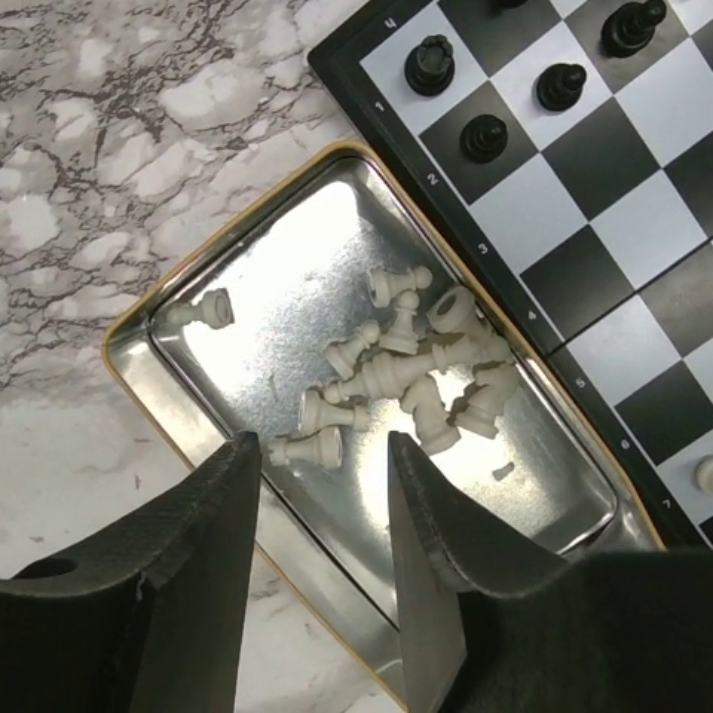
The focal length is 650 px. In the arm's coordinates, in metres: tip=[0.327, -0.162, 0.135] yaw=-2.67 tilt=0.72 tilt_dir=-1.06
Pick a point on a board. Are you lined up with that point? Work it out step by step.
Board: pixel (712, 230)
Going straight down, the gripper lands at: (341, 370)
Gap right in the picture ~ 0.136 m
Gap up in the picture ~ 0.054 m
Picture right, in the arm's axes = (cos(yaw), sin(yaw)) = (cos(-2.67), sin(-2.67)) = (-0.891, -0.454)
Picture up, in the arm's axes = (-sin(yaw), cos(yaw)) = (0.454, -0.891)
Move = gap right * picture right + gap up * picture up = 0.136 * (-0.891, -0.454) + 0.054 * (0.454, -0.891) = (-0.097, -0.110) m
New position = tip + move = (0.327, -0.162) + (-0.097, -0.110) = (0.230, -0.272) m
Distance to move = sqrt((-0.097)**2 + (-0.110)**2) = 0.147 m
Lined up (within 0.02 m)? 0.147 >= 0.02, so no
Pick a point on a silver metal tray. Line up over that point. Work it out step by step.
Silver metal tray: pixel (219, 382)
Going straight down, the gripper lands at: (341, 370)
Gap right in the picture ~ -0.051 m
Gap up in the picture ~ -0.007 m
Picture right, in the arm's axes = (cos(yaw), sin(yaw)) = (cos(-2.67), sin(-2.67)) = (-0.891, -0.454)
Picture up, in the arm's axes = (-sin(yaw), cos(yaw)) = (0.454, -0.891)
Move = gap right * picture right + gap up * picture up = -0.051 * (-0.891, -0.454) + (-0.007) * (0.454, -0.891) = (0.042, 0.029) m
New position = tip + move = (0.327, -0.162) + (0.042, 0.029) = (0.369, -0.133) m
Distance to move = sqrt(0.042**2 + 0.029**2) = 0.051 m
Lined up before the move (within 0.02 m)? 0.051 >= 0.02, so no
